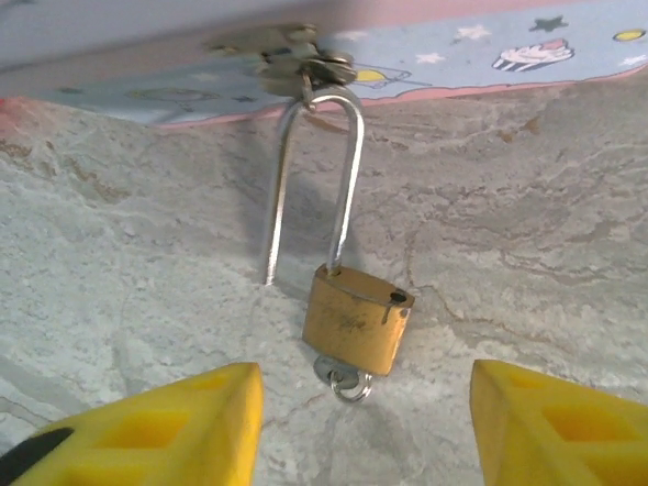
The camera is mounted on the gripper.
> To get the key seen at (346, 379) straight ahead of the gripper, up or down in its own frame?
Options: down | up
down
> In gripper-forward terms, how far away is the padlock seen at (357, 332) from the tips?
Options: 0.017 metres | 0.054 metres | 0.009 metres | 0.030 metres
0.030 metres
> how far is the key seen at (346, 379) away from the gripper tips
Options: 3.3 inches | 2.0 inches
2.0 inches
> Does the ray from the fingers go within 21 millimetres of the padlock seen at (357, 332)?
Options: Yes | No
Yes
